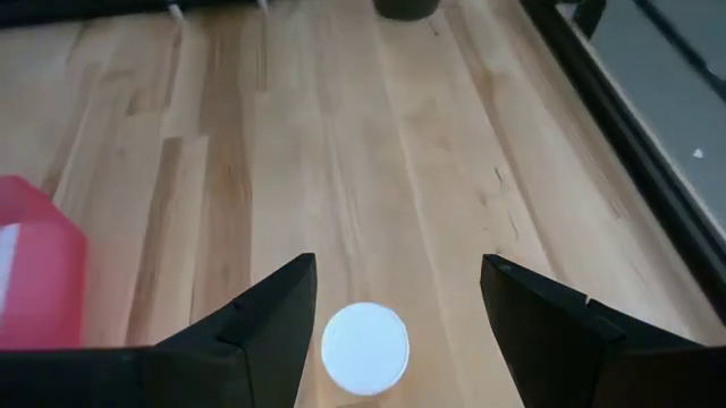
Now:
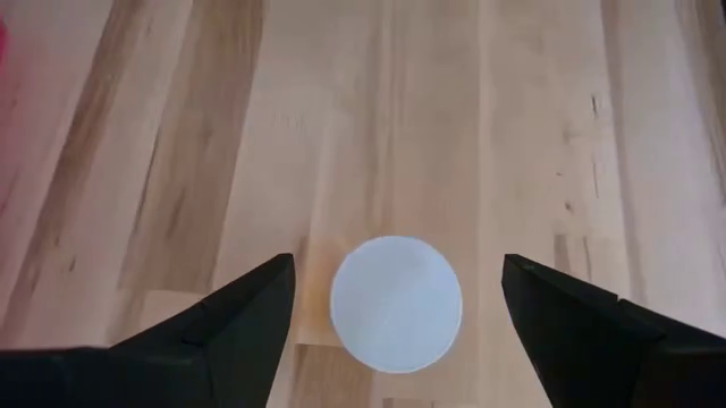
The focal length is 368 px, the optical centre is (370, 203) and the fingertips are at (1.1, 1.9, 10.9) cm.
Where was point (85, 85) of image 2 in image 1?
[141, 260]
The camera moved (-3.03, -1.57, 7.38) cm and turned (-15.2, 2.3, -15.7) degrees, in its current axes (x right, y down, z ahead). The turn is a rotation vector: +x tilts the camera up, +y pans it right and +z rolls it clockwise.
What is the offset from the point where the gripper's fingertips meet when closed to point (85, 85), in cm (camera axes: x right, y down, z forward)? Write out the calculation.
In image 1: (141, 260)
Lens distortion: small
Without the rotation = (141, 260) rotated by (15.2, -2.3, 15.7) degrees = (122, 94)
Shift in x = 122 - 85 = 37 px
Pixels from centre = 122 - 370 = -248 px
Depth = (focal length * move right - pixels from centre * move ahead) / shift = (368 * (-3.03) - (-248) * 7.38) / 37 = (-1115.04 - (-1830.24)) / 37 = 715.2 / 37 = 19.3 cm
Right of the camera: about -15.3 cm
Down from the camera: about -6.3 cm
From the fingertips = (right, down, depth) - fingertips = (-15.3, -6.3, 19.3) - (1.1, 1.9, 10.9) = (-16.4, -8.2, 8.4) cm
Is that point where the fingertips would close? no
